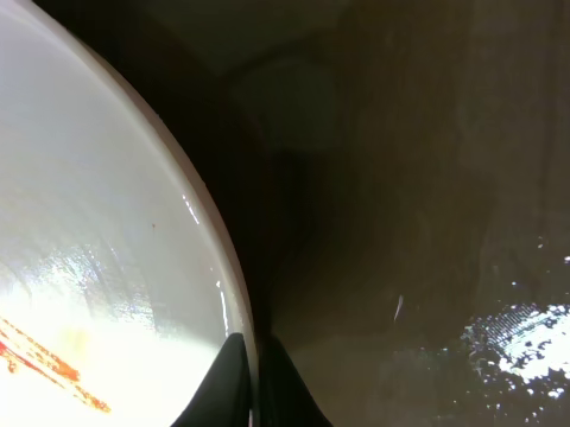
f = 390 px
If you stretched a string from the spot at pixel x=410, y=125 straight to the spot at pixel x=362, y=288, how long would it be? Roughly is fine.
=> ~4 cm.
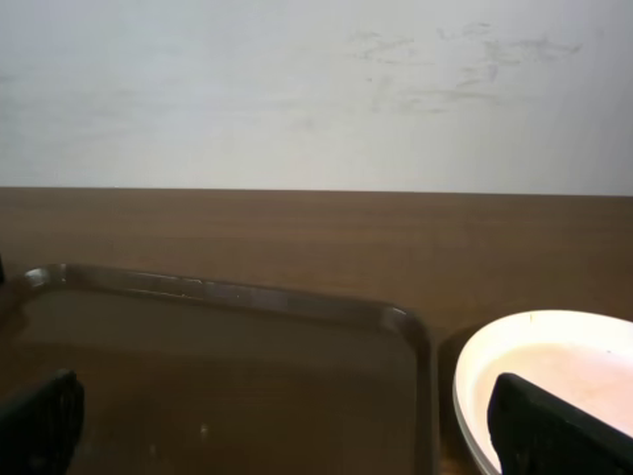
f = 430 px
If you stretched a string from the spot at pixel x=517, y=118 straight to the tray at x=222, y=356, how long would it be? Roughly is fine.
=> ~49 cm.
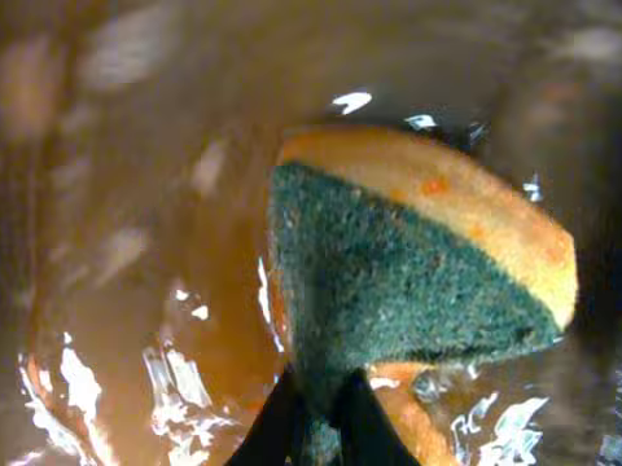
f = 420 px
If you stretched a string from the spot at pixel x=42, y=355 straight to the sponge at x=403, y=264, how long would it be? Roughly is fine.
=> ~9 cm.
